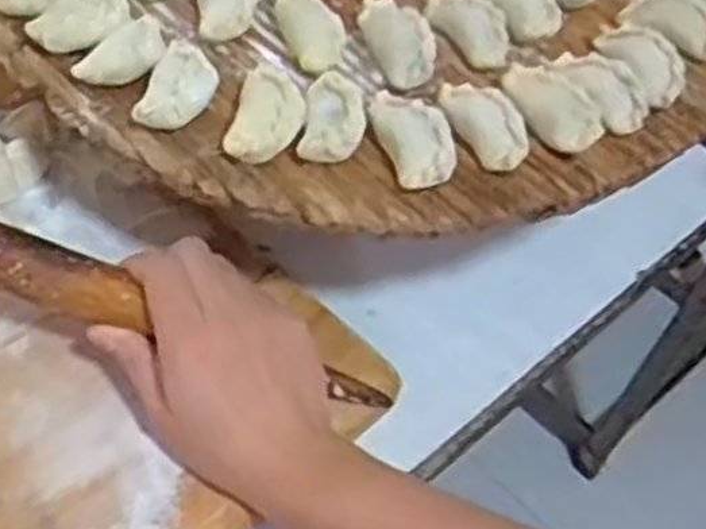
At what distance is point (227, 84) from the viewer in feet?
1.696

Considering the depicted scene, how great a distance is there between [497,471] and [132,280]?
0.936m

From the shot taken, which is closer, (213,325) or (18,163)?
(213,325)

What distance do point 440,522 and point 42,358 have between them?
212 mm

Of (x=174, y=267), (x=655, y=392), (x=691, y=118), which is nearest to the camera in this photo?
(x=174, y=267)

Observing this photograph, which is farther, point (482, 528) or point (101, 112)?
point (101, 112)

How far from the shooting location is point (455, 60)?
0.553 meters

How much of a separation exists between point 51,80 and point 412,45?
0.602 ft

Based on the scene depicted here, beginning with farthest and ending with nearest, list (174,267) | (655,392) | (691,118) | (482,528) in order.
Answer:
1. (655,392)
2. (691,118)
3. (174,267)
4. (482,528)

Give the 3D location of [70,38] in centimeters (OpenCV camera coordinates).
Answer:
(-13.9, -11.2, 49.5)

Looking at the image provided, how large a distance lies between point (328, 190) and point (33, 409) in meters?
0.176

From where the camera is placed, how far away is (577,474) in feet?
4.585

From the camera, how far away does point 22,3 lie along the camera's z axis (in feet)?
1.667

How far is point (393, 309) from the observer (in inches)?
23.23

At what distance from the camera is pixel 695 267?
1132 mm

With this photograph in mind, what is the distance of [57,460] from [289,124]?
189 millimetres

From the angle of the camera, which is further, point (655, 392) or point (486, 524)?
point (655, 392)

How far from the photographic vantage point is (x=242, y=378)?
46.2 cm

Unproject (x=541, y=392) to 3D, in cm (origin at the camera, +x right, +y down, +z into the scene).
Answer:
(23.5, 15.9, 138.7)

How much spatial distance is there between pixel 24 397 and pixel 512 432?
97.1 cm

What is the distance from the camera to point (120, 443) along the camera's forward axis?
489mm

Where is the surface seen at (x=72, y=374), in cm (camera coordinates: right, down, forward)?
(-14.0, 5.5, 50.9)

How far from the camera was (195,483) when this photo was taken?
486 mm
